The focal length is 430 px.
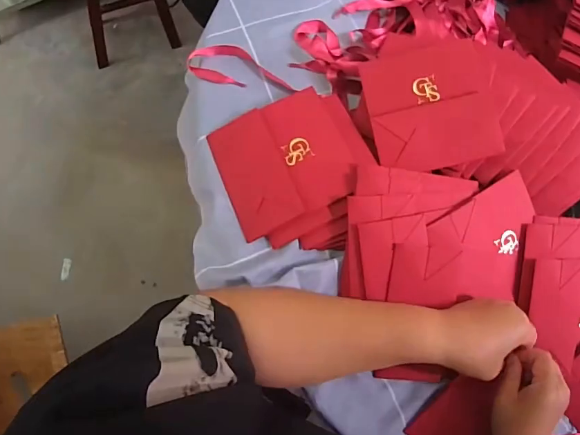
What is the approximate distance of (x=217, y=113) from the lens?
1.672 ft

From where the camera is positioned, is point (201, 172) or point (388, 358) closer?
point (388, 358)

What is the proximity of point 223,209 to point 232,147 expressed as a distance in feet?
0.242

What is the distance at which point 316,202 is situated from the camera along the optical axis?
1.453 ft

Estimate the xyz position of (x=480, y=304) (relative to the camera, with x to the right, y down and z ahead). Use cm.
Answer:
(17.9, 8.8, 37.2)

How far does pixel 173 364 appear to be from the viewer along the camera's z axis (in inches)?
9.03

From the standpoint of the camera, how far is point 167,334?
11.04 inches

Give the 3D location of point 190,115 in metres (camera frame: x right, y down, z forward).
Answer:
(-0.127, -0.128, 0.523)

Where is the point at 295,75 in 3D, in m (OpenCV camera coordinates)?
(0.008, -0.184, 0.533)

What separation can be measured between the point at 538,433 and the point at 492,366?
88 mm

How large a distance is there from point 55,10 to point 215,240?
2258 mm

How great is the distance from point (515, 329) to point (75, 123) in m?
1.502

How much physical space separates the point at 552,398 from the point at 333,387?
0.216 meters

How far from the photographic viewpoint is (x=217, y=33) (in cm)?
56.6

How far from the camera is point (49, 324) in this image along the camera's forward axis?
68.5cm

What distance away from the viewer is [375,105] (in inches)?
18.15

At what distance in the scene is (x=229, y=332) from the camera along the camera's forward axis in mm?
325

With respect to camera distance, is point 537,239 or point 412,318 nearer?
point 412,318

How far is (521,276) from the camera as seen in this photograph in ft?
1.421

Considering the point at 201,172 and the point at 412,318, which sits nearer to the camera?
the point at 412,318

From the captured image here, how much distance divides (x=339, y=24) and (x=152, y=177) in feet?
3.173
